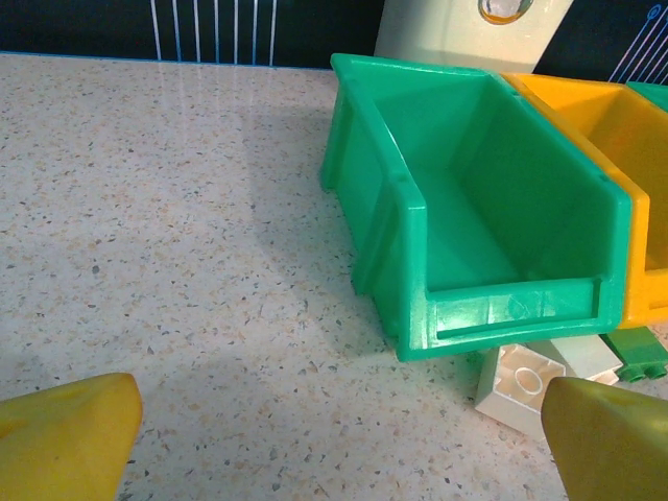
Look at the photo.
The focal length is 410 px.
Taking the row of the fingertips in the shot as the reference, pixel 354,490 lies below it.
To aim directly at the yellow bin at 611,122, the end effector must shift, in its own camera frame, up.
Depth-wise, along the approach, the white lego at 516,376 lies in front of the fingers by 2.9 in.
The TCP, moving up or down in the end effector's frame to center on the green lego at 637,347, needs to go 2.8 in down.
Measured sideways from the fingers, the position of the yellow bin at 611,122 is 8.3 in right.
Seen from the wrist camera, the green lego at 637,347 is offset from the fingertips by 6.3 in right.
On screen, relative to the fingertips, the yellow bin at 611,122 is higher.
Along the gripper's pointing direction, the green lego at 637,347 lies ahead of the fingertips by 4.1 in.
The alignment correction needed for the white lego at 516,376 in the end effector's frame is 3.2 in right and 2.5 in down.
